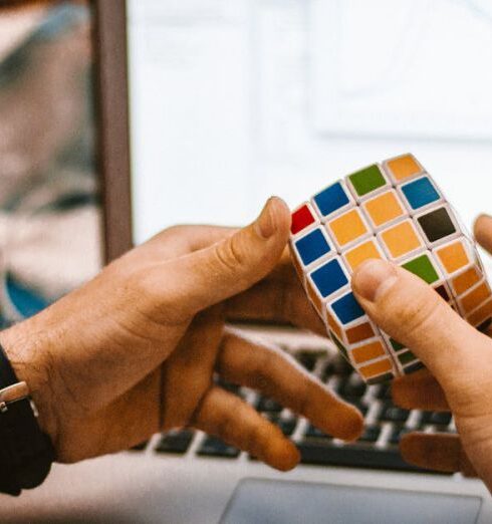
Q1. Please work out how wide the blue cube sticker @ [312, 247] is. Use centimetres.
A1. My estimate is 1.3 centimetres.

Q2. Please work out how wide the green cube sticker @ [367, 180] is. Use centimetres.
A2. My estimate is 1.2 centimetres.

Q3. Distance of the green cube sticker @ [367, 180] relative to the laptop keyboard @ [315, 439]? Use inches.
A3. Looks like 6.2 inches.

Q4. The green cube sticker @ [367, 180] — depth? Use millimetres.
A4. Depth: 469 millimetres.

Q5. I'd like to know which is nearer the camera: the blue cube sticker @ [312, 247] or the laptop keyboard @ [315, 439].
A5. The blue cube sticker.

